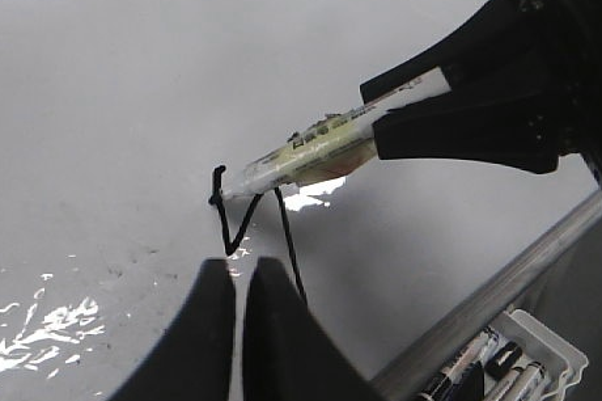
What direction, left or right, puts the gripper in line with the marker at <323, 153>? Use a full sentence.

For alignment with the marker at <323, 153>, the direction of travel is right.

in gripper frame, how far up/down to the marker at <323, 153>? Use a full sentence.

In the gripper's own frame, the vertical correction needed to align with the marker at <323, 153> is 1.5 inches down.

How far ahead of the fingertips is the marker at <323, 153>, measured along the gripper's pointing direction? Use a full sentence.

The fingertips would draw level with the marker at <323, 153> after a forward move of 6.3 inches.

